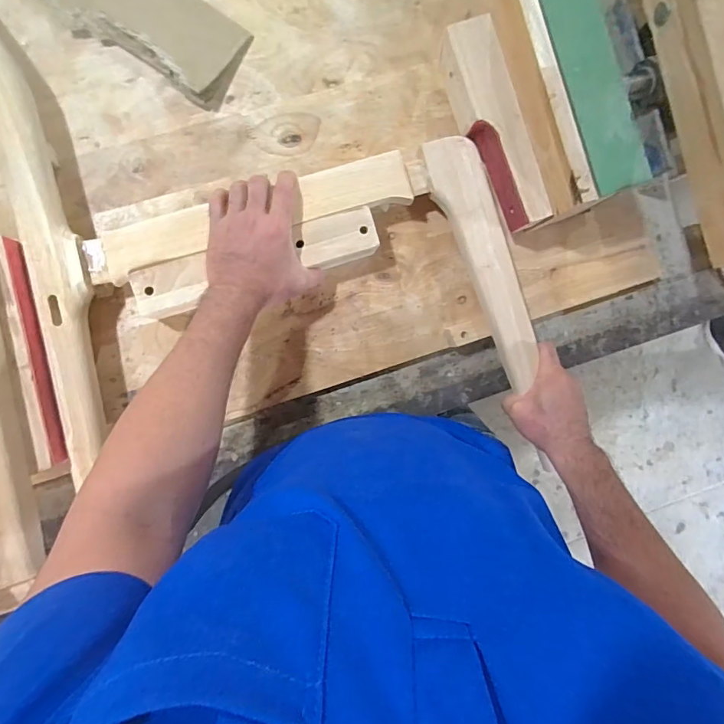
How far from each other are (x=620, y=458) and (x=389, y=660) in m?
1.501

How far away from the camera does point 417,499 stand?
284 millimetres

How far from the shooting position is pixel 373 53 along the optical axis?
1.916 feet

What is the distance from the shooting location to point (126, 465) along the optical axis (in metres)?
0.335

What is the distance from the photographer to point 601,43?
1.633ft

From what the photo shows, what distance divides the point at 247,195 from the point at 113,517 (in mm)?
340

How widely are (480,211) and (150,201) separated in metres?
0.401

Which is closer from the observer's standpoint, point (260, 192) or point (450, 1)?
point (260, 192)

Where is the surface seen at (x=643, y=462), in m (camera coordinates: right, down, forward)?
(0.869, 0.309, 1.450)

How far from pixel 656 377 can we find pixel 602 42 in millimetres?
1245

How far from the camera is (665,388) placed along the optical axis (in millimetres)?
1476

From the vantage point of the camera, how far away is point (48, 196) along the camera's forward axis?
495mm

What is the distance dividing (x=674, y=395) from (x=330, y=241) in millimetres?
1413

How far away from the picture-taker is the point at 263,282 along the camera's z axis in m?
0.482

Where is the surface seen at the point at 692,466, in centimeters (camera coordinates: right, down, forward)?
(103.3, 32.5, 147.0)

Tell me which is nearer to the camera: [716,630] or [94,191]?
[716,630]

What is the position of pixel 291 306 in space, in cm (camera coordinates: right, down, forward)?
(-8.9, -7.1, 58.3)

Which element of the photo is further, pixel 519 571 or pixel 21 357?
pixel 21 357

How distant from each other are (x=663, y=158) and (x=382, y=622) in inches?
26.23

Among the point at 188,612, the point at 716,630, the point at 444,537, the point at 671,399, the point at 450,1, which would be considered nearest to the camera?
the point at 188,612

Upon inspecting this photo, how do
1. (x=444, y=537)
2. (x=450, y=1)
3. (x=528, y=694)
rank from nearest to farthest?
(x=528, y=694)
(x=444, y=537)
(x=450, y=1)

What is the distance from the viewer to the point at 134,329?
1.839ft

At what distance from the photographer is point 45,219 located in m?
0.490
